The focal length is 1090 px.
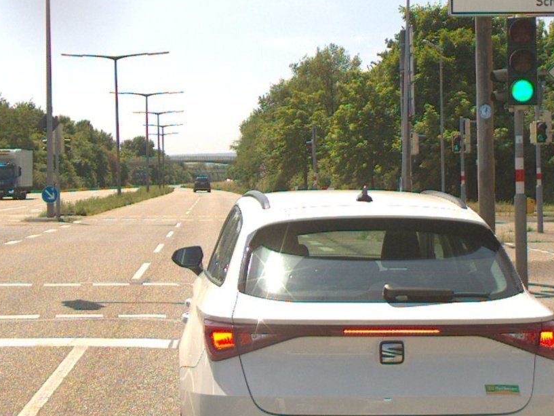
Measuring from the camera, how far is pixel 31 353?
9.46 meters

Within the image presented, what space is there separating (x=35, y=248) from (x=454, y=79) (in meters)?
40.9

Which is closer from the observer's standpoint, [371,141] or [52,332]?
[52,332]

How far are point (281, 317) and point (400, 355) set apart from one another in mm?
486

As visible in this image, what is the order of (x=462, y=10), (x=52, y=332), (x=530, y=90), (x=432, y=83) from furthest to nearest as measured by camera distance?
1. (x=432, y=83)
2. (x=462, y=10)
3. (x=530, y=90)
4. (x=52, y=332)

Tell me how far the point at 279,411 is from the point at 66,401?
11.7 feet

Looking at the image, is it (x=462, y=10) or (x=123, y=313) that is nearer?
(x=123, y=313)

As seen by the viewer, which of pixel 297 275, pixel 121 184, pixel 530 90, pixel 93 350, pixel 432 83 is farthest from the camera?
pixel 121 184

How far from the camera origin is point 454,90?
59610 mm

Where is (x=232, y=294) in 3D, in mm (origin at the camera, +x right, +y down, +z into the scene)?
(-189, 354, 4691)

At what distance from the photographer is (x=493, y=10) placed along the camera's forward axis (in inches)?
648

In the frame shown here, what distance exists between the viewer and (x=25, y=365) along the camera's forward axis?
29.3ft

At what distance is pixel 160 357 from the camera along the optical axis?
30.6 ft

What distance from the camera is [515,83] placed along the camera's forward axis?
14.4 meters

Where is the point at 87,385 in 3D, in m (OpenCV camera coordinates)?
(-1.42, 1.26, 8.19)

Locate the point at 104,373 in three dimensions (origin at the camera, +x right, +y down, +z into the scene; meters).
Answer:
(-1.36, 1.24, 8.62)

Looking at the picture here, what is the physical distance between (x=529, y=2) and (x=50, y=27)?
26.2m

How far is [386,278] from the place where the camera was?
14.7 feet

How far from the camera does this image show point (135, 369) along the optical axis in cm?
887

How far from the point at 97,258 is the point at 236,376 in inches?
670

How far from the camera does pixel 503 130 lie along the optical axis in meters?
57.9

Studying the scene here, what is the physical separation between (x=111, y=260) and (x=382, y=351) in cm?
1616

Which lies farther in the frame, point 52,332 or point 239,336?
point 52,332
